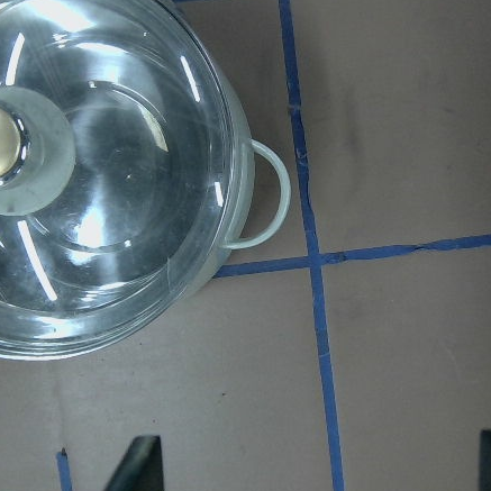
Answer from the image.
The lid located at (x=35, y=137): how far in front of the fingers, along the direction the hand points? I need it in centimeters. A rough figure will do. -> Close to 12 cm.
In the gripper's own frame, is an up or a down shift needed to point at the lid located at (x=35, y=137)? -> Move up.
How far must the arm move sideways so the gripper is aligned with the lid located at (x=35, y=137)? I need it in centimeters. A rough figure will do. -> Should be 14 cm left.
